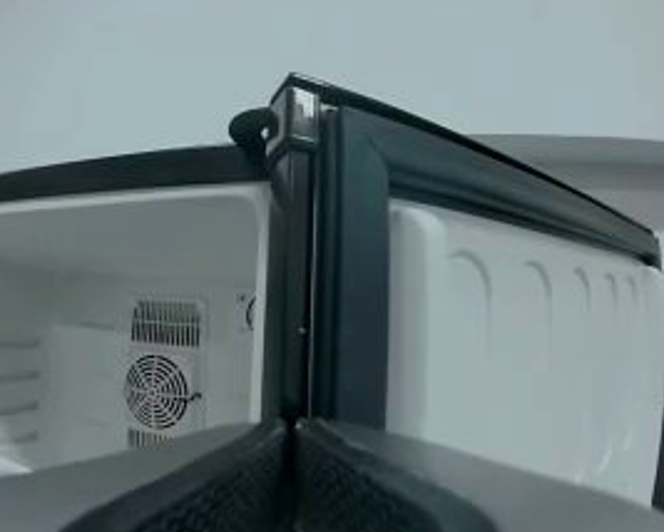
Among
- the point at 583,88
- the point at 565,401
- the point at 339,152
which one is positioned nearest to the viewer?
the point at 339,152

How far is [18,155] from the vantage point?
0.826 m

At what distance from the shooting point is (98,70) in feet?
2.678

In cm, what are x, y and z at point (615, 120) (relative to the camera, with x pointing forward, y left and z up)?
(68.1, -61.2, 29.6)

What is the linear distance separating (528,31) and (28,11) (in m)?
1.581

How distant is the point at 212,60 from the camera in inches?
30.64

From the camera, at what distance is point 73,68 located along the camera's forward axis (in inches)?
32.81

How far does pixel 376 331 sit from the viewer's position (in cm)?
12.1

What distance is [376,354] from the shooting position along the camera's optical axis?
120 mm

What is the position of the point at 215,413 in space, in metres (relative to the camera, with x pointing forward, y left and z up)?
(0.371, 0.120, -0.158)

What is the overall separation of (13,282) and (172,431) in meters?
0.258

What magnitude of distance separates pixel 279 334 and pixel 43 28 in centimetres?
144.1

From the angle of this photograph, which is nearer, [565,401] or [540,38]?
[565,401]

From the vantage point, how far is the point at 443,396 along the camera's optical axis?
13.5 cm

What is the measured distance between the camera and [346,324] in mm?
116

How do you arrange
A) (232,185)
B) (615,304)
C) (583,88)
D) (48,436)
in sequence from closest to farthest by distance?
(232,185), (615,304), (48,436), (583,88)

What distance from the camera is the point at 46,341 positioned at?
40.1 cm

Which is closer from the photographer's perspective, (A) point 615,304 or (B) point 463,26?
(A) point 615,304

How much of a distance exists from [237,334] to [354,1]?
80.8 cm

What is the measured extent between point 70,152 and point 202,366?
78.4 centimetres

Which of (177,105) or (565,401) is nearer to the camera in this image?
(565,401)

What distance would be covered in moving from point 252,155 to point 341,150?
2.60 inches

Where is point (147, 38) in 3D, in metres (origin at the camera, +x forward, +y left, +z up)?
(0.809, 0.473, 0.598)
